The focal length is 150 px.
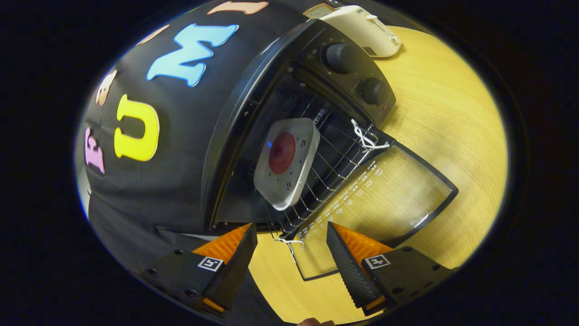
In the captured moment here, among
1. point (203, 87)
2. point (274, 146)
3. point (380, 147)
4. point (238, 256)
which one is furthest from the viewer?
point (203, 87)

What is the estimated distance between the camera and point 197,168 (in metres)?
0.56

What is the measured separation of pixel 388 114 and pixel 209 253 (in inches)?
11.74

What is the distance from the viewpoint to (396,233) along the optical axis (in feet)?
0.42

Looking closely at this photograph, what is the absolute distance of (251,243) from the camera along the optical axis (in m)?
0.12

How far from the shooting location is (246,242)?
106mm

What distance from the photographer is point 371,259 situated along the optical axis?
60 millimetres

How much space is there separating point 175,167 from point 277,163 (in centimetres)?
55.8

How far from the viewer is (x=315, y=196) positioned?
0.22 m

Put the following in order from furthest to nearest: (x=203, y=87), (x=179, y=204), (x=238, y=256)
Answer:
(x=179, y=204) → (x=203, y=87) → (x=238, y=256)

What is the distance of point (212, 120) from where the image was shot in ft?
1.60

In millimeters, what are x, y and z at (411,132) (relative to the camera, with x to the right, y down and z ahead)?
(169, -53, 151)

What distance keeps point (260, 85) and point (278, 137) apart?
0.18 metres

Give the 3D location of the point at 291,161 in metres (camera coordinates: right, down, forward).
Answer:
(-0.003, -0.005, 0.227)

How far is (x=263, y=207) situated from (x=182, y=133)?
1.600 feet

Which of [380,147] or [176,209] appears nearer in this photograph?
[380,147]

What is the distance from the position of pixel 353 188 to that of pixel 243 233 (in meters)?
0.17

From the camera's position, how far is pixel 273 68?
8.7 centimetres

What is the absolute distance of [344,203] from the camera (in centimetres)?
20.8

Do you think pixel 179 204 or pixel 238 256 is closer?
pixel 238 256

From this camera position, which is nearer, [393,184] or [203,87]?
[393,184]

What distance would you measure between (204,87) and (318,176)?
1.794ft

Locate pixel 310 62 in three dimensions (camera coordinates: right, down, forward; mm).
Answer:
(14, -98, 91)
